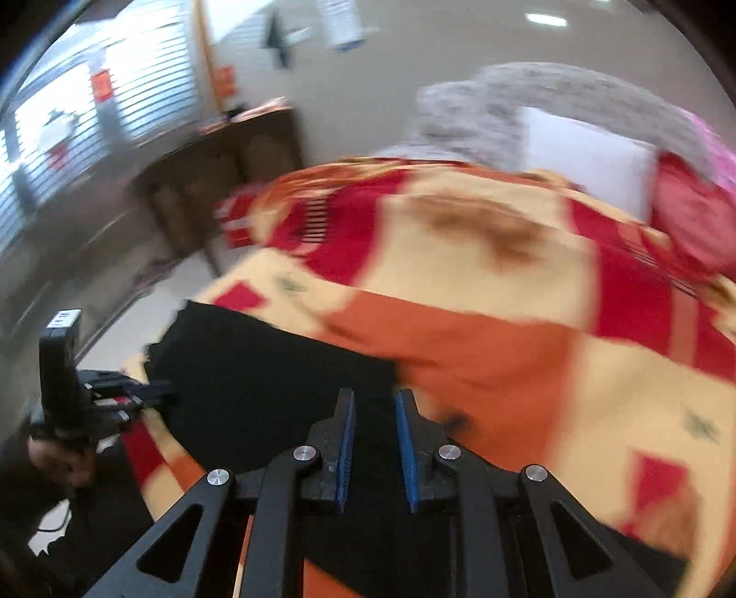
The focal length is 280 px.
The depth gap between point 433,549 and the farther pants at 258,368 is 111 mm.
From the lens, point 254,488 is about 65 mm away.
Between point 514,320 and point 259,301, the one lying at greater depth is point 259,301.
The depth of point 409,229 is 330 mm.
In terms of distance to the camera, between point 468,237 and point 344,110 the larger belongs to point 344,110.
